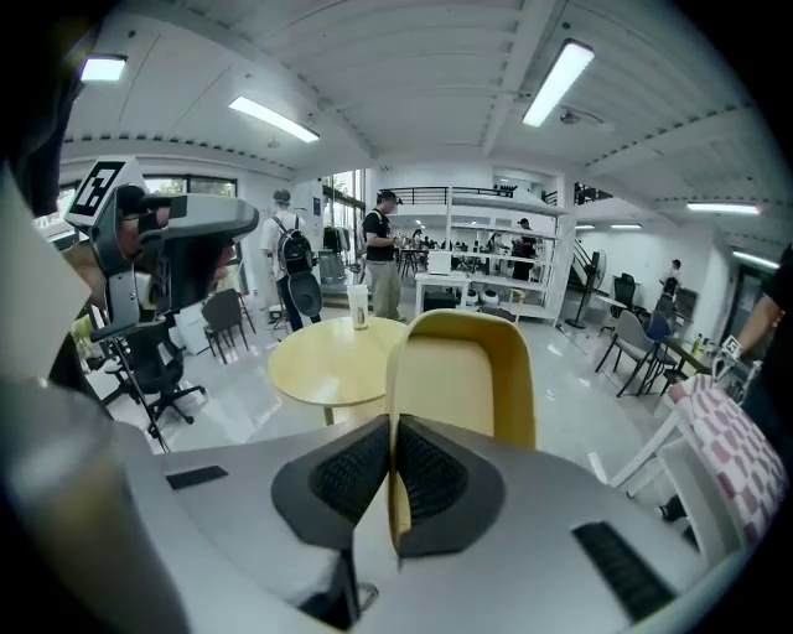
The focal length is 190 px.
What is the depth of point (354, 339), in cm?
76.0
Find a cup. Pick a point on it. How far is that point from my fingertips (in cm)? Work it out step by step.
Where the fingertips would meet: at (384, 408), depth ≈ 10.7 cm
Cup: at (356, 291), depth ≈ 77.2 cm
Ahead = object depth - fingertip depth = 77.2 - 10.7 = 66.5 cm
Right of the fingertips ≈ -16.3 cm
Down from the fingertips ≈ -17.6 cm
Straight-line distance = √(ahead² + right² + down²) = √(66.5² + (-16.3)² + (-17.6)²) = 70.7 cm
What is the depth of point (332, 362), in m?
0.619
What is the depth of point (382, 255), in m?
2.087
